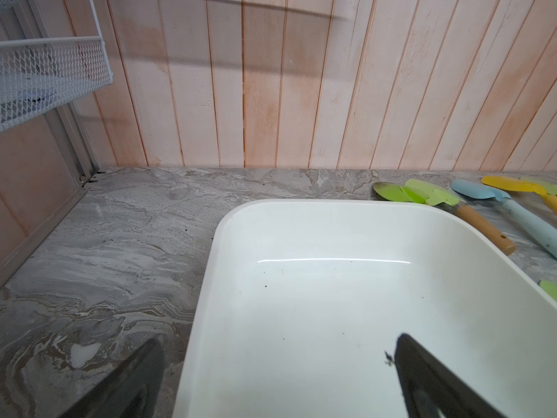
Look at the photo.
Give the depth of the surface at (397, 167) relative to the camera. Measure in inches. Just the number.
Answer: 20.2
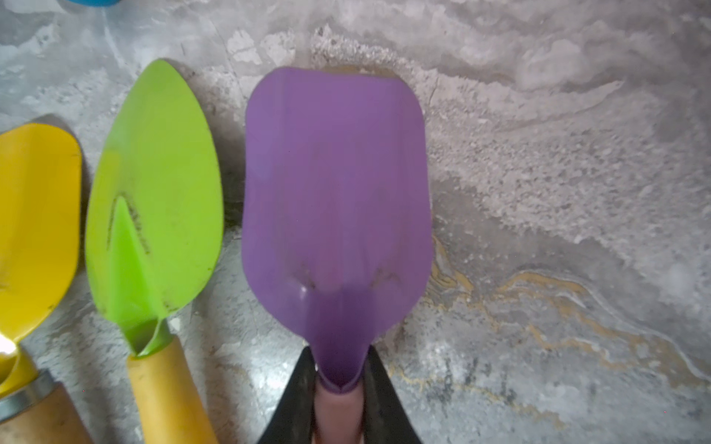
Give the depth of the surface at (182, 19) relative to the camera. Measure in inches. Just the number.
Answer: 4.4
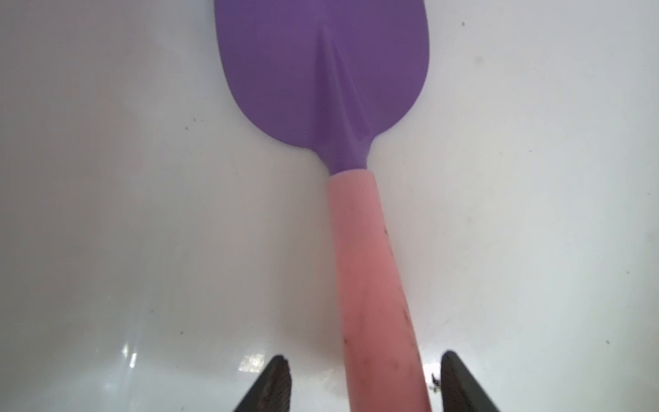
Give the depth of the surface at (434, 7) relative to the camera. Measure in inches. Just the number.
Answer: 4.3
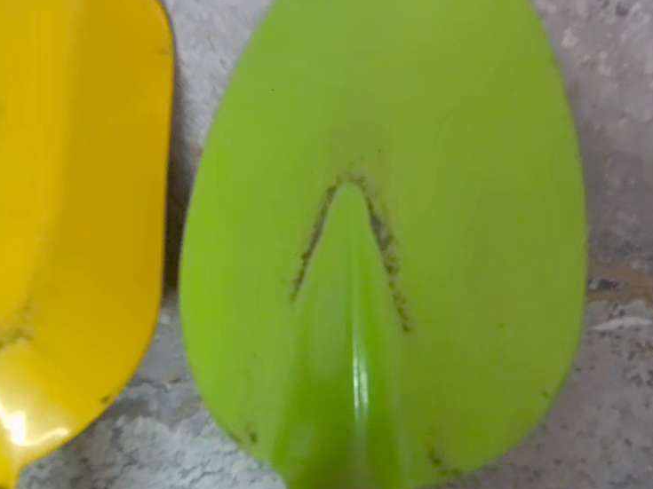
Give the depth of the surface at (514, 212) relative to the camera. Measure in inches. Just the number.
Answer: 3.5
